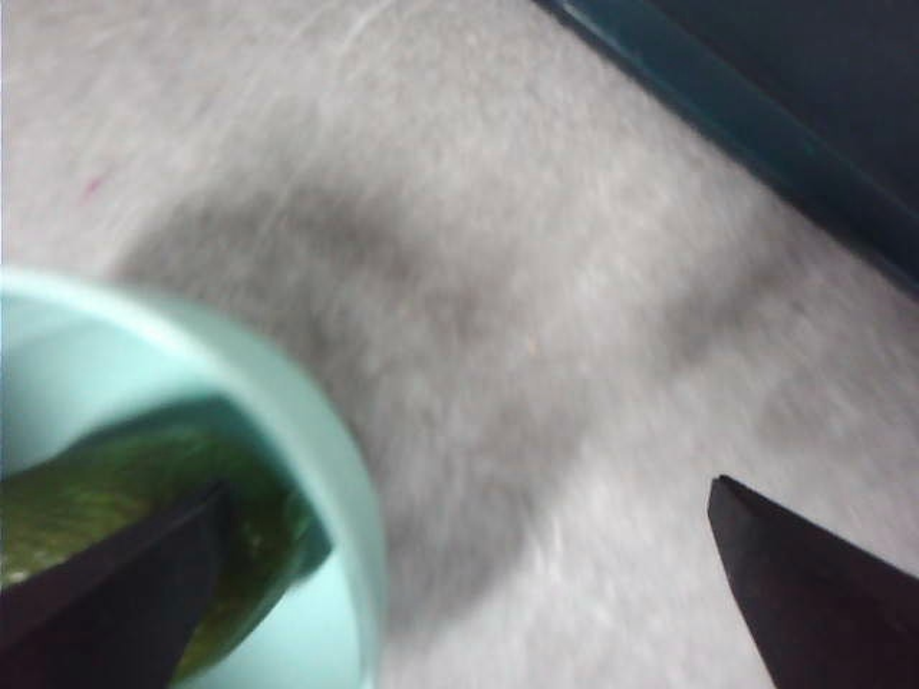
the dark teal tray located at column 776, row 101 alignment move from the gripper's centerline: right by 5.8 centimeters; up by 7.0 centimeters
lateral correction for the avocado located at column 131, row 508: left
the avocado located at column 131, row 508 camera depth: 11.3 centimeters
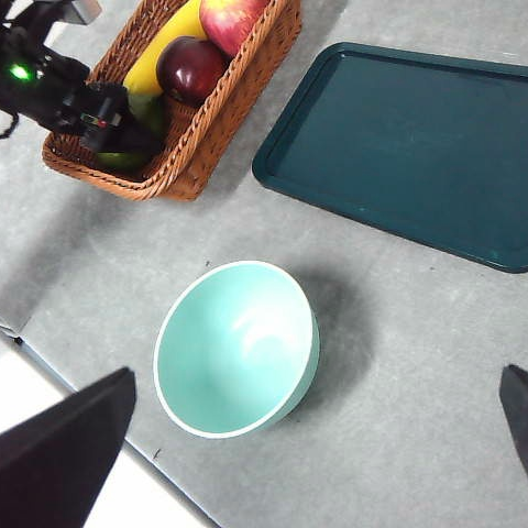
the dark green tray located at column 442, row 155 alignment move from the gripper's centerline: right by 9.7 centimeters; up by 1.0 centimeters
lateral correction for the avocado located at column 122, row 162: left
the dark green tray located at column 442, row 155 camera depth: 38.7 centimeters
